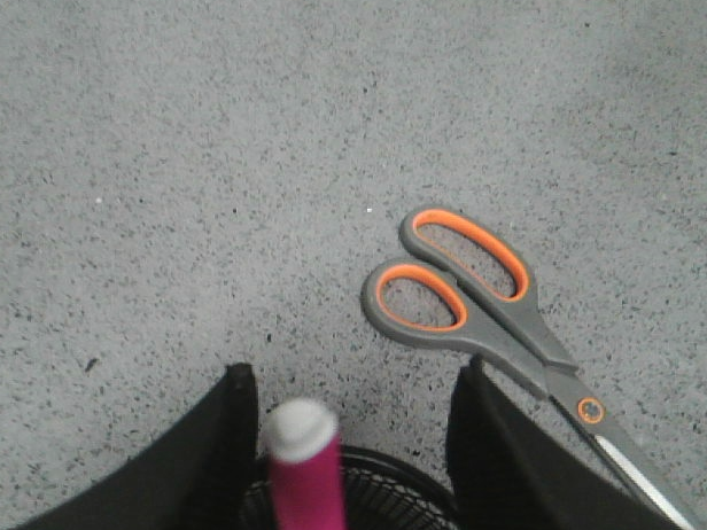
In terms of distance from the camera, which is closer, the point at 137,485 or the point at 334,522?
the point at 137,485

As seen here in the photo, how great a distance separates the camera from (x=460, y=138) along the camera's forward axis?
335mm

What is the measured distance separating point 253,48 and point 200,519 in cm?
32.8

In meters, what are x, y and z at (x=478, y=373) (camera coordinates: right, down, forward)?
(0.024, 0.021, 0.110)

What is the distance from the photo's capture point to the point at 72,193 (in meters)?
0.287

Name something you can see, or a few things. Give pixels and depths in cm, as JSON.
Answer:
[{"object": "pen", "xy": [303, 475], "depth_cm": 12.2}]

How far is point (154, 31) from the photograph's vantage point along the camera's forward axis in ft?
1.166

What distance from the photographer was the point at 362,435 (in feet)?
0.781

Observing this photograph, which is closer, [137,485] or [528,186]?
[137,485]

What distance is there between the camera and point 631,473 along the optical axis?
0.236 m

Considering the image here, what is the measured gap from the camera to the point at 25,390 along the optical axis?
0.770ft

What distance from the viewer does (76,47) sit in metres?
0.341

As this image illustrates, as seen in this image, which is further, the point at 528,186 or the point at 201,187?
the point at 528,186

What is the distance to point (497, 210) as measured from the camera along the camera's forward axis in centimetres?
30.9

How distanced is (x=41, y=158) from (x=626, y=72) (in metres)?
0.365

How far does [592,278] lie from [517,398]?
83mm

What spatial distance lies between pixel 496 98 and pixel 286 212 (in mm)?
161

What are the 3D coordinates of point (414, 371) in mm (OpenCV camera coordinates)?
(28, 47, 255)
